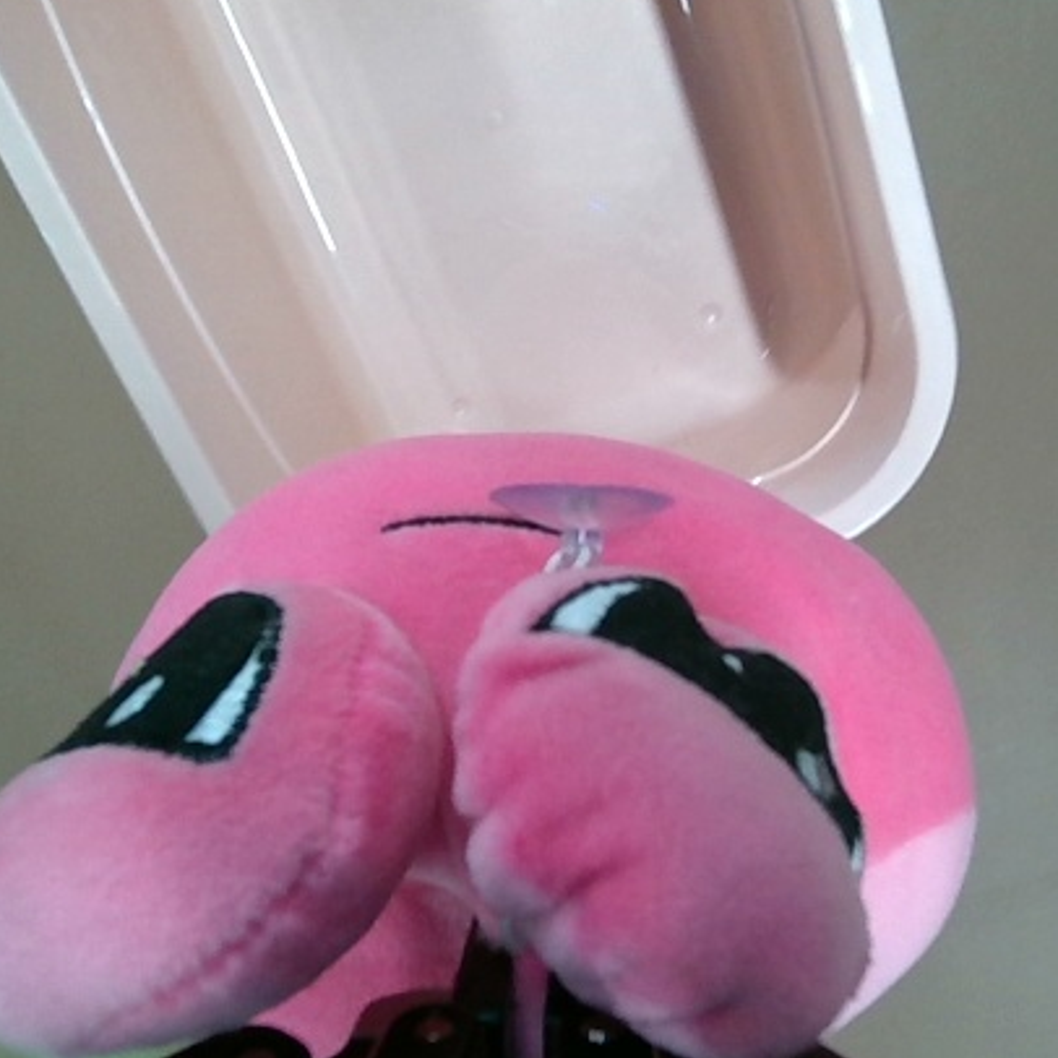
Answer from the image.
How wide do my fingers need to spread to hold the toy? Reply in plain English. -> Edge to edge, the toy spans 3.5in.
